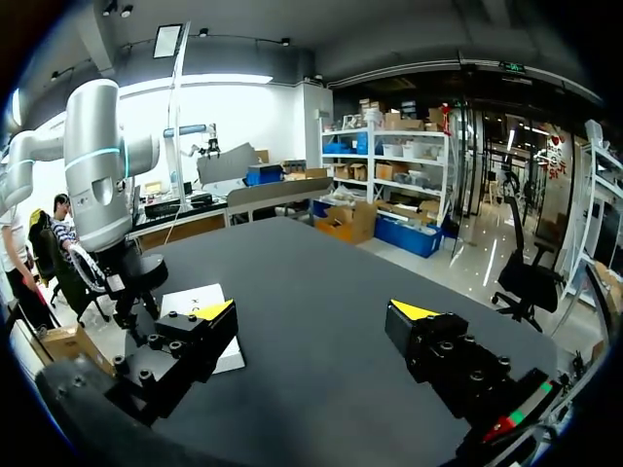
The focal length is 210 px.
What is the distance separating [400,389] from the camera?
8.20 inches

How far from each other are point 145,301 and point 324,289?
0.389 meters

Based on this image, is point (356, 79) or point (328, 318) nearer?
point (328, 318)

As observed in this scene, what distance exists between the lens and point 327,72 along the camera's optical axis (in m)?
3.009

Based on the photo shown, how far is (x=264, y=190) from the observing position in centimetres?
201.2

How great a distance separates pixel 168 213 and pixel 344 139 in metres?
3.354

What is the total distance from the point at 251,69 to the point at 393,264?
12.396 ft

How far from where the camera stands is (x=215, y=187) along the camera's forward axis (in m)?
2.458

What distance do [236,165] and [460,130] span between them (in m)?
3.375

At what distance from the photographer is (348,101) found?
3696 millimetres

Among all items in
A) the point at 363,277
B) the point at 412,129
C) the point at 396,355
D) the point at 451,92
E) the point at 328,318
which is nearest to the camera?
the point at 396,355

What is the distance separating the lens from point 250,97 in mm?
3013

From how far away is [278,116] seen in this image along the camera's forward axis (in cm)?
345.6

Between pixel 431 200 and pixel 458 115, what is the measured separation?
1.516 meters

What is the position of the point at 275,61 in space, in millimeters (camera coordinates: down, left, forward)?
(-3158, 698, 2723)

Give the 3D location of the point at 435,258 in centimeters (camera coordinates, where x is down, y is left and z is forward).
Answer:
(27.4, -138.4, 203.6)

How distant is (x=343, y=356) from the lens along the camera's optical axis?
28.0 centimetres

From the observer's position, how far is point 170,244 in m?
0.686

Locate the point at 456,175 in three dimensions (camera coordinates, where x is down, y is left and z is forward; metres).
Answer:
(-0.755, -1.829, 2.106)

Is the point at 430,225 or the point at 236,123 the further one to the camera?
the point at 236,123

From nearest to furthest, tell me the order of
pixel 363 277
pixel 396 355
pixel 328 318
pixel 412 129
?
1. pixel 396 355
2. pixel 328 318
3. pixel 363 277
4. pixel 412 129

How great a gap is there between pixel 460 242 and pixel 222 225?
2.948 metres

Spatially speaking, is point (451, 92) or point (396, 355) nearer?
point (396, 355)
